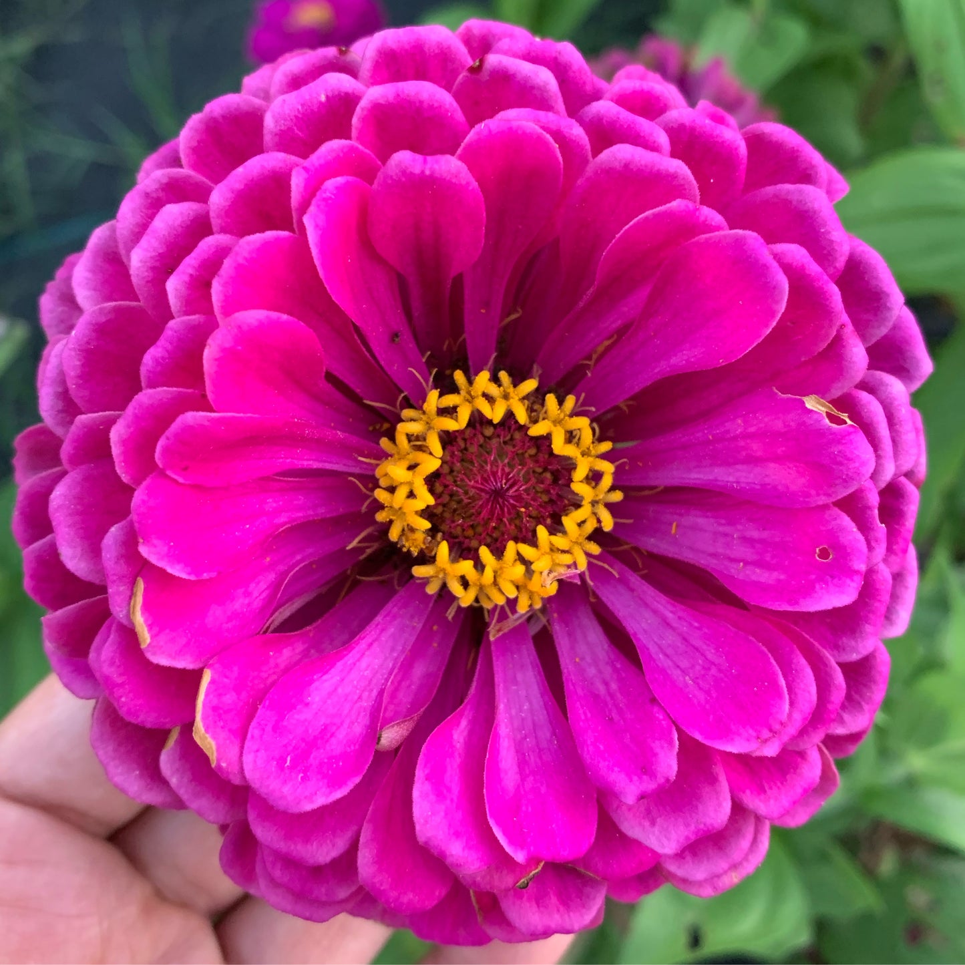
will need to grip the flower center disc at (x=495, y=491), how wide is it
Around 0.026m.

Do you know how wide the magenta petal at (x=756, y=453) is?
Around 0.012m.

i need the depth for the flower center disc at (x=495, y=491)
Around 0.154m.

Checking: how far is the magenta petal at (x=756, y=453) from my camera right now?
Around 0.144m.

